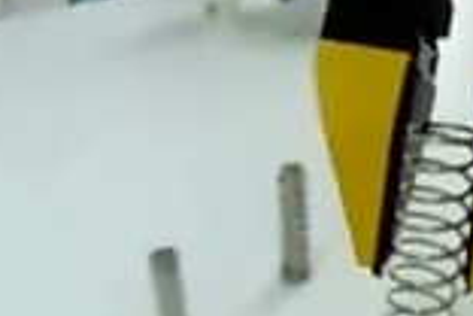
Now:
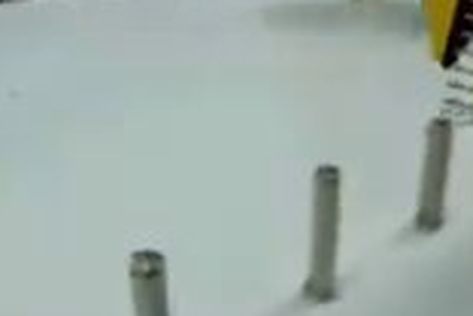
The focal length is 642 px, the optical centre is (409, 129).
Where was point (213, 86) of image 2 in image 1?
[69, 132]
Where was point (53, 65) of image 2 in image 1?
out of view
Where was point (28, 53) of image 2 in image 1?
out of view
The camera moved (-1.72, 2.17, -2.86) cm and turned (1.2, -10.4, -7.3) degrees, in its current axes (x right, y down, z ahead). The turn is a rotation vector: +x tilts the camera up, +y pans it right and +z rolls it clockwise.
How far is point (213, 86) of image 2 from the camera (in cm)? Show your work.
Same point in image 1: (69, 132)
Lens distortion: too large to triangulate
Estimated depth ≈ 57.5 cm
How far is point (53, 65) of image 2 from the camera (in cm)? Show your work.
Same point in image 1: out of view, so can't triangulate
Estimated depth ≈ 60.8 cm
